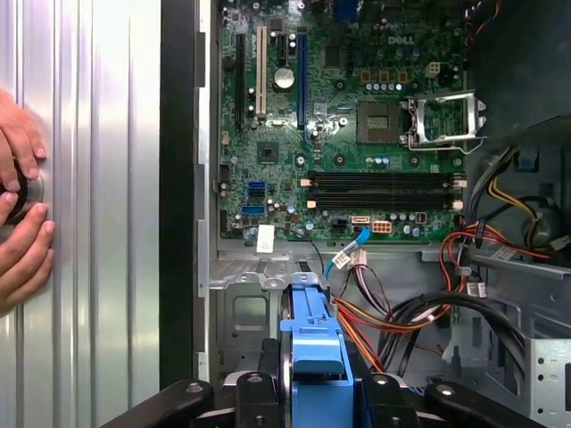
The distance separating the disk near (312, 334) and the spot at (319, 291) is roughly 7 cm.
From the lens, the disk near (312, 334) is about 13 cm away.
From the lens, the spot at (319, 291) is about 21 cm away.
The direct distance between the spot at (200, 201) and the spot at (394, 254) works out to 24 cm.
